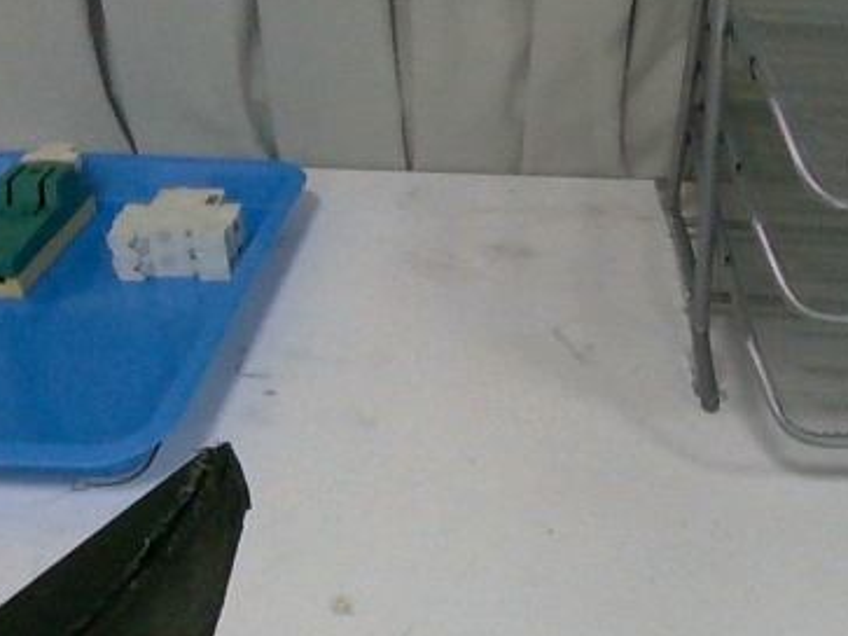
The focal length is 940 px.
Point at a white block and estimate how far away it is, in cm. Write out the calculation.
Pixel: (176, 237)
Opposite edges: (108, 234), (246, 234)
Span in the image = 246 − 108 = 138 px
True span ≈ 8.5 cm
Depth = focal length × true span ÷ span in the image = 940 × 8.5 ÷ 138 = 57.9 cm
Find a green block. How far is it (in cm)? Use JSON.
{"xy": [22, 232], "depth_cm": 59.8}
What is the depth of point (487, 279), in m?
0.619
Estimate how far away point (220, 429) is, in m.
0.488
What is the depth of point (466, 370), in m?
0.535
